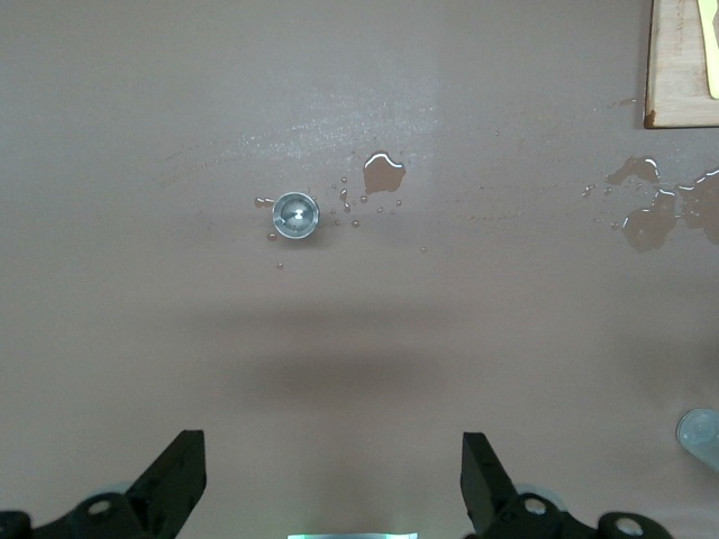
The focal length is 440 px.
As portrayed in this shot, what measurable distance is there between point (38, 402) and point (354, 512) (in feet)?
1.540

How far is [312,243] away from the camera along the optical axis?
573 mm

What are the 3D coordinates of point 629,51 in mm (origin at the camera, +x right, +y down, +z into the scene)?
(340, -285, 552)

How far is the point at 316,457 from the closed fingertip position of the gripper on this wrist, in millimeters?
507

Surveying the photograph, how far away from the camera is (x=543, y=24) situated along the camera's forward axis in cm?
54.1

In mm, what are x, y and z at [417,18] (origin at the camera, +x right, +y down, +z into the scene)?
(66, -315, 532)

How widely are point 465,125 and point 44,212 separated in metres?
0.548

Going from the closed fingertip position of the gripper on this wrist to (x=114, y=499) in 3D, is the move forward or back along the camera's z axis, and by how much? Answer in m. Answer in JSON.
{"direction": "back", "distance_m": 0.060}

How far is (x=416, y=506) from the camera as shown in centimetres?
64.9

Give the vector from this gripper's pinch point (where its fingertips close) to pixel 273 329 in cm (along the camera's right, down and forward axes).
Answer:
(-11.2, 1.3, 42.6)

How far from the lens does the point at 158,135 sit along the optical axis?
53.9cm

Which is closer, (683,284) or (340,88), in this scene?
(340,88)

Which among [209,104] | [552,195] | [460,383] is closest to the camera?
[209,104]

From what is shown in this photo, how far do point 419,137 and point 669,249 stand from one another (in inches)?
15.11

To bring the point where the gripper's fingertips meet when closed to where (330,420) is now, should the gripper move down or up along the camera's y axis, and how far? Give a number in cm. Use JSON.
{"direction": "down", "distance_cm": 14.6}

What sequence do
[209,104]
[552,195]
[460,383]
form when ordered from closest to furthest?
[209,104] → [552,195] → [460,383]

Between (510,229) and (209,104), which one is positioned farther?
(510,229)

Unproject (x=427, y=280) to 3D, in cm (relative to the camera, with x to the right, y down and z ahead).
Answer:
(8.6, 0.8, 59.0)

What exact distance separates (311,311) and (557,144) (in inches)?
15.48

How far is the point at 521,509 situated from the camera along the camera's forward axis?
103 millimetres

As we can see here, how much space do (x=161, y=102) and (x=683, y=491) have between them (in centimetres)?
93.5

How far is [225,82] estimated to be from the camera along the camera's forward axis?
20.97 inches

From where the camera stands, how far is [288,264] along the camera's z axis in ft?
1.889

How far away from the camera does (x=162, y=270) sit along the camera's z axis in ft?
1.863

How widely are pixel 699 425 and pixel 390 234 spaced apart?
536mm

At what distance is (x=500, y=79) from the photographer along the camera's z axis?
54.9cm

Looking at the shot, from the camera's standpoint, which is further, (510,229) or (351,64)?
(510,229)
